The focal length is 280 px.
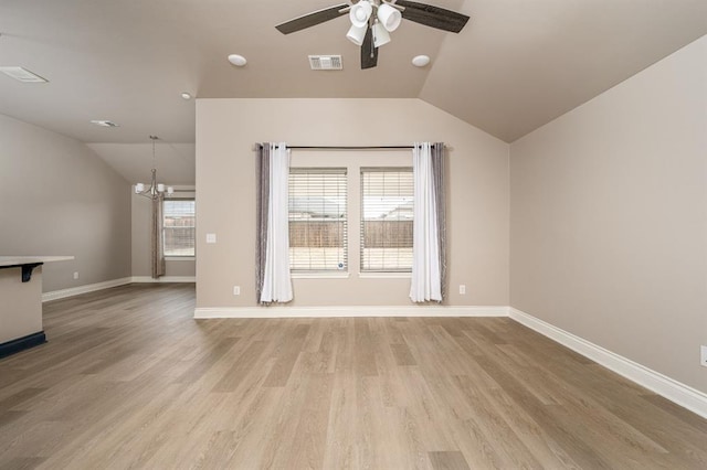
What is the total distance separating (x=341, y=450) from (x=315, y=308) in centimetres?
248

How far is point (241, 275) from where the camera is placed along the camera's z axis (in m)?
3.90

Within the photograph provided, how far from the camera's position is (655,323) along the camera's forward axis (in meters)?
2.10

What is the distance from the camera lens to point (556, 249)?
312 cm

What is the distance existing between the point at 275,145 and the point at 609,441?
416cm

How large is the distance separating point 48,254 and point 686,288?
839 centimetres

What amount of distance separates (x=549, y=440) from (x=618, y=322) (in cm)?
148

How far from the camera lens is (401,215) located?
13.5ft

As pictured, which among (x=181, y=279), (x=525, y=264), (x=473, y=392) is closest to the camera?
(x=473, y=392)

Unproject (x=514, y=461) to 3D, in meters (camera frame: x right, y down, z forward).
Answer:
(0.82, 1.16, 1.42)

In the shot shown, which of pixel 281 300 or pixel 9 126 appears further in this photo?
pixel 9 126

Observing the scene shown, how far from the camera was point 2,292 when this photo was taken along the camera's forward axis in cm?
274

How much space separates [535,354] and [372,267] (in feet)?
6.97

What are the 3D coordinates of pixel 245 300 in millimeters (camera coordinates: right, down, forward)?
(-1504, 918, 3906)

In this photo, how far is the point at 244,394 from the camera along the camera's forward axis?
2.04 metres

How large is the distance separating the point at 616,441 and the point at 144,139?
760cm

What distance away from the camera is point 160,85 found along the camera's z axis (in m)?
3.58

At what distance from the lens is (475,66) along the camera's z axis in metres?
2.86

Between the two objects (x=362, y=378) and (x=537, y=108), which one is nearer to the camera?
(x=362, y=378)

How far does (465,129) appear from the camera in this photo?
395 centimetres

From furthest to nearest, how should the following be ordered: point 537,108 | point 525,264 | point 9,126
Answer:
point 9,126 > point 525,264 > point 537,108

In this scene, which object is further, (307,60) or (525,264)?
(525,264)

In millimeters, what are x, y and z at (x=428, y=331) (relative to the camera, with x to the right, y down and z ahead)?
(895, 1160, 3357)
